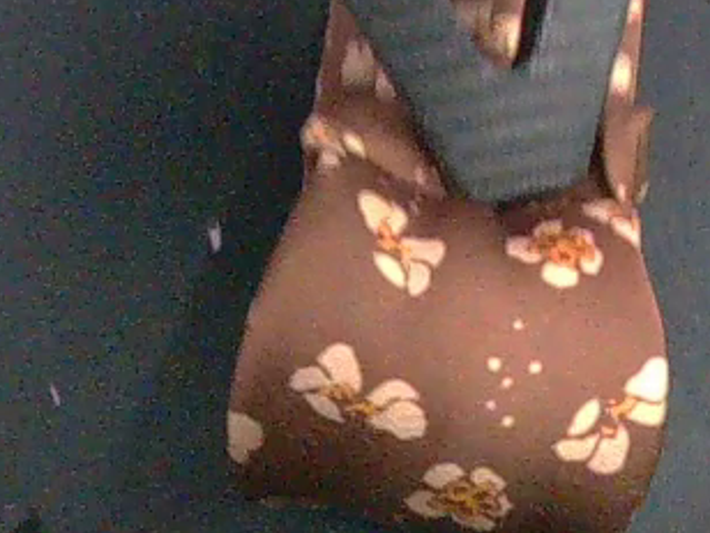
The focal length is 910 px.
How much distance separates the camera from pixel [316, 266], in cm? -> about 9 centimeters
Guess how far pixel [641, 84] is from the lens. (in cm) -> about 15 centimeters
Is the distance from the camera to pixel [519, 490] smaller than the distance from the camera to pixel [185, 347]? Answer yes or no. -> yes
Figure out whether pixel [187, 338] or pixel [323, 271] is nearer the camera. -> pixel [323, 271]
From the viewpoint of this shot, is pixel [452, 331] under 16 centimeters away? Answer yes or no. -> yes
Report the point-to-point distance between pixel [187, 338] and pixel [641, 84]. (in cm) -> about 8 centimeters
